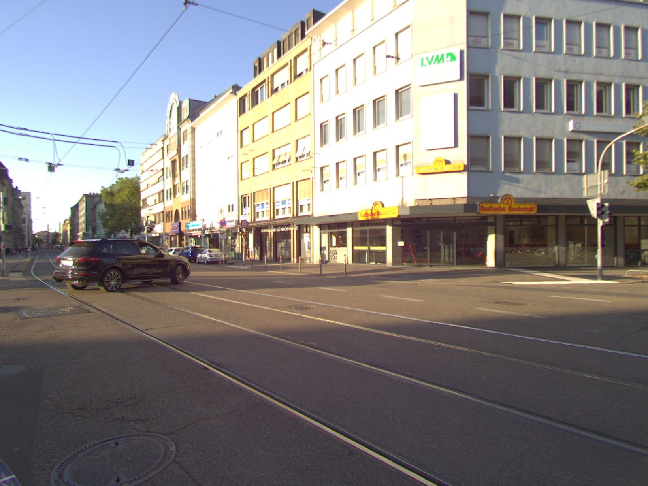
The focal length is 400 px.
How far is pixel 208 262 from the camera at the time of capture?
33300 millimetres

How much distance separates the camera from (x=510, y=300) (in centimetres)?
1088

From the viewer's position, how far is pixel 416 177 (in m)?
21.6

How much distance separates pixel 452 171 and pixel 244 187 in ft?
74.4

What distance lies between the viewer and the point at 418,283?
53.7ft

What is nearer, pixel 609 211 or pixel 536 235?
pixel 609 211

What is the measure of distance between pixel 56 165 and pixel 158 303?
1389 centimetres

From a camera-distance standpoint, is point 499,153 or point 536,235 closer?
point 499,153

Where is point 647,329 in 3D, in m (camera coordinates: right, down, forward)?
(5.30, 1.37, 7.05)

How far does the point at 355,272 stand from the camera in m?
21.8

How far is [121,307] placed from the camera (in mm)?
9515

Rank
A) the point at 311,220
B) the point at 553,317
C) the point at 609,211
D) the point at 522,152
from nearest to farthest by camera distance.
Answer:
the point at 553,317 → the point at 609,211 → the point at 522,152 → the point at 311,220

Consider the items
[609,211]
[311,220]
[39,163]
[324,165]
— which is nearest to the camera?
[609,211]

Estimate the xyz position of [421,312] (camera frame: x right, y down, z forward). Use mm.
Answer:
(2053, 1441, 8776)

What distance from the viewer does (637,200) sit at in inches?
914

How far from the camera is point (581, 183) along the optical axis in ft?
73.5

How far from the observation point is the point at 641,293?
12634 mm

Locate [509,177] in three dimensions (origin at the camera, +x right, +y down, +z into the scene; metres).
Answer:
(9.46, -3.26, 21.47)

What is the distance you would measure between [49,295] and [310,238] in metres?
19.0

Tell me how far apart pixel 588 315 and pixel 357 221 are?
16463mm

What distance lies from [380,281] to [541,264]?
10.0 meters

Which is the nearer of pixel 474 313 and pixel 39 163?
pixel 474 313

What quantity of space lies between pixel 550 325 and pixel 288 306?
540 centimetres
